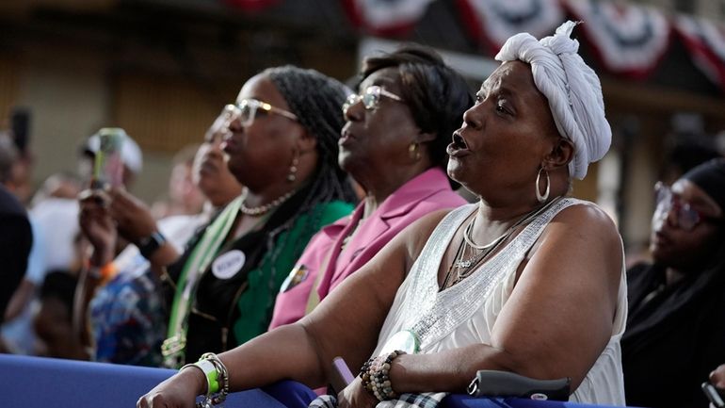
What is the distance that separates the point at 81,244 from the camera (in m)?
7.77

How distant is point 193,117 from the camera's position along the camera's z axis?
15750 mm

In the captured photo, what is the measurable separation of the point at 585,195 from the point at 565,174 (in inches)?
597

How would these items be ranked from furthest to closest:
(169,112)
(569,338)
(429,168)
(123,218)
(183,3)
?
(169,112), (183,3), (123,218), (429,168), (569,338)

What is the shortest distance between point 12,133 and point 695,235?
511 cm

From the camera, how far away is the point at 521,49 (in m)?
3.09

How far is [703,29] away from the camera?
678 inches

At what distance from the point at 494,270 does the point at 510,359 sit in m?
0.34

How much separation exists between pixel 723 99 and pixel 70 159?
926cm

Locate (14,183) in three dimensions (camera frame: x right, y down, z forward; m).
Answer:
(-2.08, -0.12, 7.32)

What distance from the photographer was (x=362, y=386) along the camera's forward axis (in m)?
2.79

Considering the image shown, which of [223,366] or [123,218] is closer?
[223,366]

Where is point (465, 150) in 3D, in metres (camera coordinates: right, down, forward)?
(0.26, -0.13, 3.08)

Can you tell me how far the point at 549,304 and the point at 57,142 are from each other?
12.6 meters

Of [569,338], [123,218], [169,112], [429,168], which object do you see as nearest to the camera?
[569,338]

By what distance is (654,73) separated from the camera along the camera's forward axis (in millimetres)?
16531

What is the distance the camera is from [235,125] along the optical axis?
4.68m

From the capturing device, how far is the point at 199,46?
15312 mm

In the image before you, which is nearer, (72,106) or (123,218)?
(123,218)

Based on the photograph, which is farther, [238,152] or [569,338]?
[238,152]

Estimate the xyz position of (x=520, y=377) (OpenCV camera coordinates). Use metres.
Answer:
(0.34, 0.37, 2.61)

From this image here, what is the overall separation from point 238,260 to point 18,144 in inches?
152

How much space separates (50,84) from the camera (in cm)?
1445
